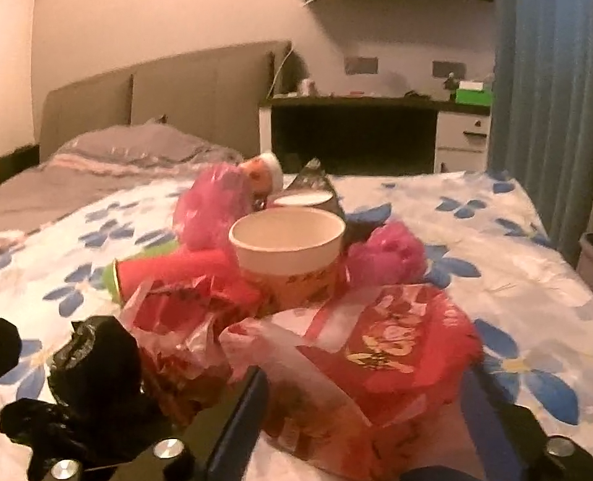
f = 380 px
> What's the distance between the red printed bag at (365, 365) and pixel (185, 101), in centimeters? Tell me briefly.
Best guess: 207.0 centimeters.
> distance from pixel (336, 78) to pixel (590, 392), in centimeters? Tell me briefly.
About 206.3 centimeters apart.
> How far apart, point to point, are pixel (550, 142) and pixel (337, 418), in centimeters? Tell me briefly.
Looks like 85.5 centimeters.
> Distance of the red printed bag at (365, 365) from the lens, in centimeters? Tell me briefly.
It's 15.6 centimeters away.
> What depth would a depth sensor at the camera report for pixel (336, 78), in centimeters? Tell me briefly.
Pixel (336, 78) sits about 198.5 centimeters away.
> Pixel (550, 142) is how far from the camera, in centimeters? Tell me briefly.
Around 72.0 centimeters.
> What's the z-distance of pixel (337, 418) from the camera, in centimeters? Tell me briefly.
15.2 centimeters.
